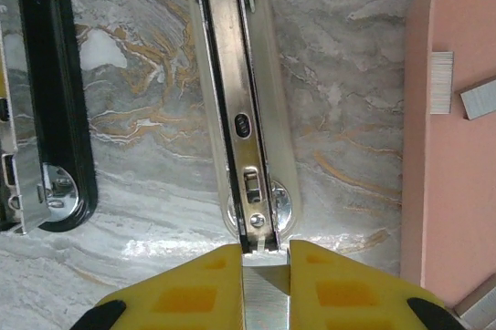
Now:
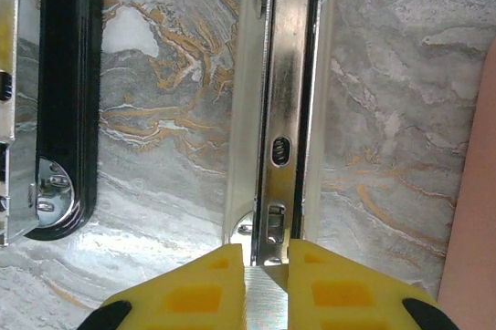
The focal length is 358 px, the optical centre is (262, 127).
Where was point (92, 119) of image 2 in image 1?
[83, 127]
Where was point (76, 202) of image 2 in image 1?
[80, 198]
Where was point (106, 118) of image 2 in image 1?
[94, 125]
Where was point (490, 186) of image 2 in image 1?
[414, 134]
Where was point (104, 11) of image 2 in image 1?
[78, 36]
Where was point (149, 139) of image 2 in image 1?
[131, 136]
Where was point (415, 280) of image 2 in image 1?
[379, 228]
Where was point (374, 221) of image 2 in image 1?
[333, 181]
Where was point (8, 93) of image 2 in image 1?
[8, 114]
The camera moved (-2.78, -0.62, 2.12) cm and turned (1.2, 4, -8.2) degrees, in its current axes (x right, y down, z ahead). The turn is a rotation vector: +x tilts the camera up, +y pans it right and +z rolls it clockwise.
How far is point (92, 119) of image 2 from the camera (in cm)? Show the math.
Same point in image 1: (83, 127)
Lens distortion: small
Corrected for the turn = (83, 127) rotated by (-1.2, -4, 8.2) degrees = (52, 106)
Parallax in x = 52 - 92 = -40 px
Pixels from centre = 52 - 262 = -210 px
Depth = (focal length * move right - pixels from centre * move ahead) / parallax = (358 * (-2.78) - (-210) * 2.12) / (-40) = (-995.24 - (-445.2)) / (-40) = -550.04 / (-40) = 13.8 cm
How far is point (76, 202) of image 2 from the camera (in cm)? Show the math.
Same point in image 1: (80, 198)
Lens distortion: small
Corrected for the turn = (80, 198) rotated by (-1.2, -4, 8.2) degrees = (37, 179)
Parallax in x = 37 - 76 = -39 px
Pixels from centre = 37 - 262 = -225 px
Depth = (focal length * move right - pixels from centre * move ahead) / parallax = (358 * (-2.78) - (-225) * 2.12) / (-39) = (-995.24 - (-477)) / (-39) = -518.24 / (-39) = 13.3 cm
